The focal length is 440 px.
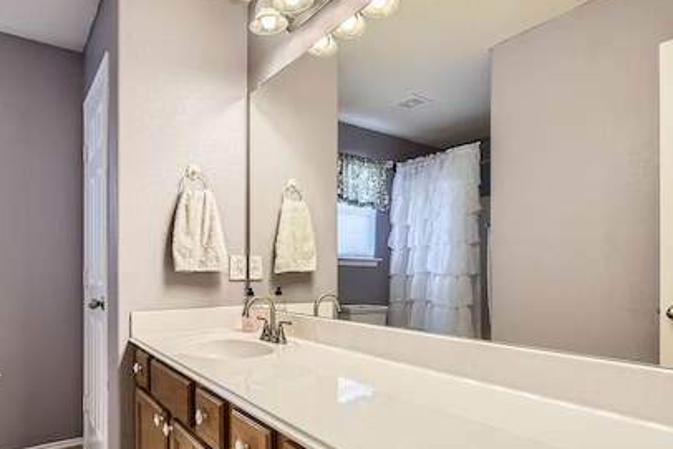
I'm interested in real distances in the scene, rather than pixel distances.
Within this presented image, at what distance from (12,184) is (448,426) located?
8.57 ft

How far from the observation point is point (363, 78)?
61.3 inches

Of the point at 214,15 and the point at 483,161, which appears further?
the point at 214,15

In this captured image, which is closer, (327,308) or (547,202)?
(547,202)

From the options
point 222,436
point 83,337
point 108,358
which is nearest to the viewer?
point 222,436

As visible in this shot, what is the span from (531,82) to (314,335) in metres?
1.06

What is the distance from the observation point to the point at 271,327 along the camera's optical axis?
167 centimetres

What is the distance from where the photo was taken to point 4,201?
2313 mm

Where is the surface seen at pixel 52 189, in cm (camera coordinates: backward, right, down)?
(-247, -165, -19)

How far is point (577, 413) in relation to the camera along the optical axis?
0.81 m

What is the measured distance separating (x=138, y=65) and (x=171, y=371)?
128 cm

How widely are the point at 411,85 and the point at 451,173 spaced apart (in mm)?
326

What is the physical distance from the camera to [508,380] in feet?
3.21

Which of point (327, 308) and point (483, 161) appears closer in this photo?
point (483, 161)

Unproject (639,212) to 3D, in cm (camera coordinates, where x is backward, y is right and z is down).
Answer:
(-87, 56, -2)

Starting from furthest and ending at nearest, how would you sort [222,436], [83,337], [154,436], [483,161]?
1. [83,337]
2. [154,436]
3. [483,161]
4. [222,436]

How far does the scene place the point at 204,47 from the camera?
2.05 metres

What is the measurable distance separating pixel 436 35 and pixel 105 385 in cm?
192

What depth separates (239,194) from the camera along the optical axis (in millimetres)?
2060

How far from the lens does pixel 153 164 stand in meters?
1.84

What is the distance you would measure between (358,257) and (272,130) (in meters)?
0.80

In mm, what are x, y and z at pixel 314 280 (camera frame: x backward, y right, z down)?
(-1728, -94, 230)

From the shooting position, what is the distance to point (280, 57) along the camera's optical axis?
6.35 feet
